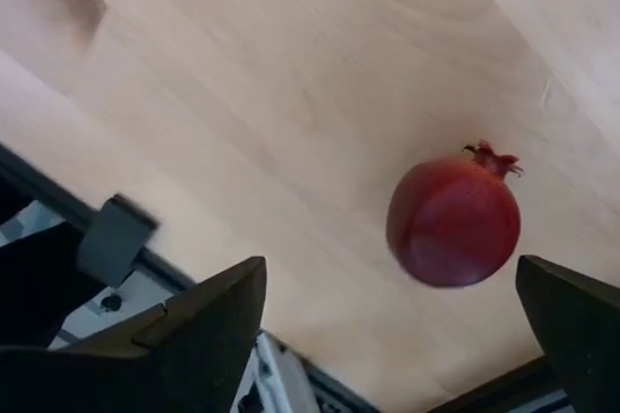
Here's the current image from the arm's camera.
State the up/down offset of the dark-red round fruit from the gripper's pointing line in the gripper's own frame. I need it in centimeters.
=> 0.9 cm up
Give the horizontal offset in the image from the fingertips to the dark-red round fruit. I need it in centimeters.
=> 2.1 cm right
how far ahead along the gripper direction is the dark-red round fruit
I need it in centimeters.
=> around 1.5 cm
